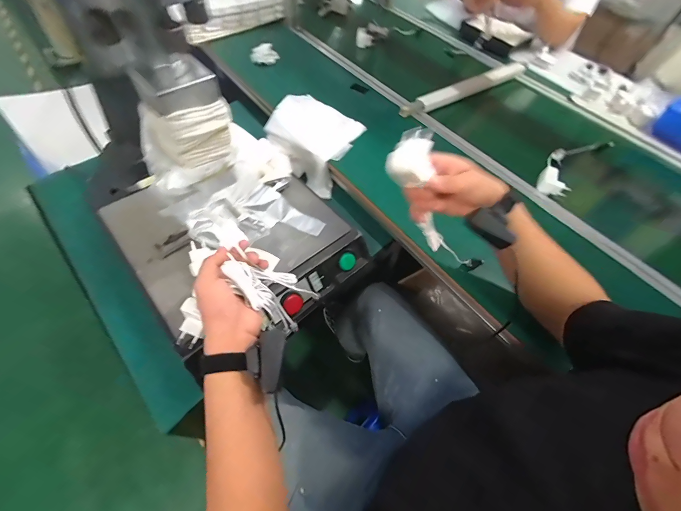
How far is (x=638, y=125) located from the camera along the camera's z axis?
33.53 inches

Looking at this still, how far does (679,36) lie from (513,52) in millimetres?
516

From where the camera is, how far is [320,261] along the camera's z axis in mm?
579

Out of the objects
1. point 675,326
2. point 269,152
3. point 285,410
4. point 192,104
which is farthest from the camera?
point 269,152

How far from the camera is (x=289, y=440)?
53.1cm

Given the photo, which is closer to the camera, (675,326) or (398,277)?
(675,326)

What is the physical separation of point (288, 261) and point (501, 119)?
2.587ft

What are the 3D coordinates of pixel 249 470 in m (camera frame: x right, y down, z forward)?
(-0.099, 0.233, 0.331)

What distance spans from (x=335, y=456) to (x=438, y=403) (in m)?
0.22

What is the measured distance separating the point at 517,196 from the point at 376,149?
361mm

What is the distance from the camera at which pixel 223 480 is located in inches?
12.49

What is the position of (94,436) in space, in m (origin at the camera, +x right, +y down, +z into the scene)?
(-0.753, 0.552, 0.933)

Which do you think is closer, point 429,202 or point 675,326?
point 675,326

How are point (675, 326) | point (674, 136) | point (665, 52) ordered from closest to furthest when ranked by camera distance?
1. point (675, 326)
2. point (674, 136)
3. point (665, 52)

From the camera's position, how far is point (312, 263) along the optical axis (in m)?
0.57

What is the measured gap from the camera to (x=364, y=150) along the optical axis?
818 millimetres

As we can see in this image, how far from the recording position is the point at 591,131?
862mm

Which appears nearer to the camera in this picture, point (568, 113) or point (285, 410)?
point (285, 410)

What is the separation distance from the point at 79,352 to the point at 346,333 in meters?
0.91

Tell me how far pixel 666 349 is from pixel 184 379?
2.005 ft

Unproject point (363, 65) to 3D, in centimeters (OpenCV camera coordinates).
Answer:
(7.8, -64.7, 103.6)

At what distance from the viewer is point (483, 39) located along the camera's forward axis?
1040 mm

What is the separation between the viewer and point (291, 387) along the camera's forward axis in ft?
3.35
